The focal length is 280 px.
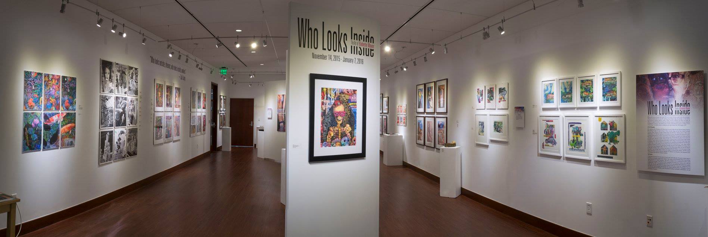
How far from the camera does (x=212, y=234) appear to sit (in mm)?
3811

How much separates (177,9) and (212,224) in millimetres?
3714

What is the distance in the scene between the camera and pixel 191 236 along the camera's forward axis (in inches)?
147

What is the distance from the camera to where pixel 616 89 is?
11.1 ft

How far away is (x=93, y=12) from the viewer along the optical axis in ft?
15.9

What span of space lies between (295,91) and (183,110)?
6.90 metres

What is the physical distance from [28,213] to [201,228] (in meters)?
2.28

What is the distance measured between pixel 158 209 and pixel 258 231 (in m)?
2.15

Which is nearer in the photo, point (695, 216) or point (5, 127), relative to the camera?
point (695, 216)

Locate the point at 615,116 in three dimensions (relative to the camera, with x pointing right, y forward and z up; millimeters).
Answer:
(3179, 3408, 25)

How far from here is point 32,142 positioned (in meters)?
3.88

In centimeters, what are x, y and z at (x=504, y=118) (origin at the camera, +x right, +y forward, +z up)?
(263, 492, 0)

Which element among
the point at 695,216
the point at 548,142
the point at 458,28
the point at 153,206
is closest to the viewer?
the point at 695,216

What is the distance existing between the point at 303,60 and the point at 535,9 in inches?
146

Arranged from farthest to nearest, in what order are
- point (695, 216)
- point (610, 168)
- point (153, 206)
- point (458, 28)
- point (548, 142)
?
1. point (458, 28)
2. point (153, 206)
3. point (548, 142)
4. point (610, 168)
5. point (695, 216)

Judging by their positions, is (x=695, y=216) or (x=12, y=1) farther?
(x=12, y=1)

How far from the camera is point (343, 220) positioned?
3.30m

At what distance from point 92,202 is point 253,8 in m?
4.36

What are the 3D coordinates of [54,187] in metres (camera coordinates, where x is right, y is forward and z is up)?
(-4.46, 4.17, -1.02)

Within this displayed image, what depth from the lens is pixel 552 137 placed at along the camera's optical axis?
407cm

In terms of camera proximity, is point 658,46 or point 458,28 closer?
point 658,46

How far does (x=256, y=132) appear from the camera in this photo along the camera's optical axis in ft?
43.4

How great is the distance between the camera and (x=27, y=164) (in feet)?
12.5
